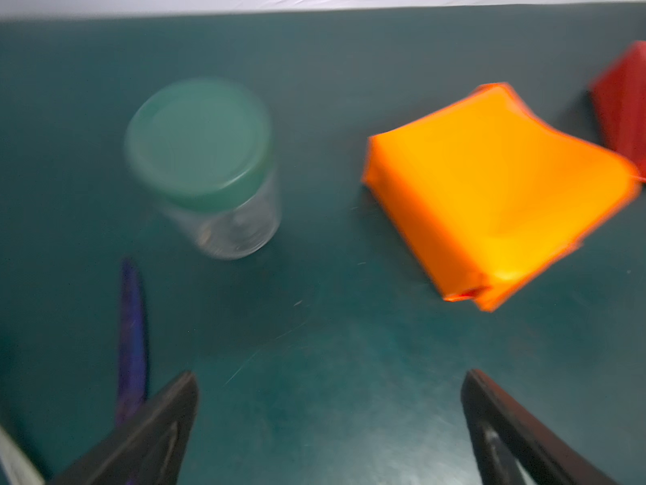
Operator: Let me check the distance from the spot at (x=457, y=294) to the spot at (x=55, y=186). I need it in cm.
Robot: approximately 36.8 cm
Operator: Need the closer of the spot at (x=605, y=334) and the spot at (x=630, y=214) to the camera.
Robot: the spot at (x=605, y=334)
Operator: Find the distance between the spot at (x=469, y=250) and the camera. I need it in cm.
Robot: approximately 18.9 cm
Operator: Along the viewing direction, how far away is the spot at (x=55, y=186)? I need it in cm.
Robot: approximately 25.2 cm
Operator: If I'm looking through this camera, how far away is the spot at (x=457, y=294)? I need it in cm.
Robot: approximately 22.5 cm
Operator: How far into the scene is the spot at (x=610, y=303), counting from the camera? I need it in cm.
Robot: approximately 26.2 cm
